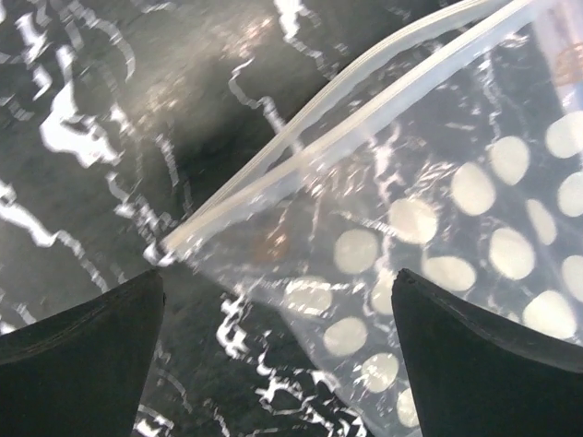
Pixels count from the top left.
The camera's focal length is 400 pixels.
How far would my fingertips travel in a straight line to get to the bag at (461, 175)? Use inches. -> 6
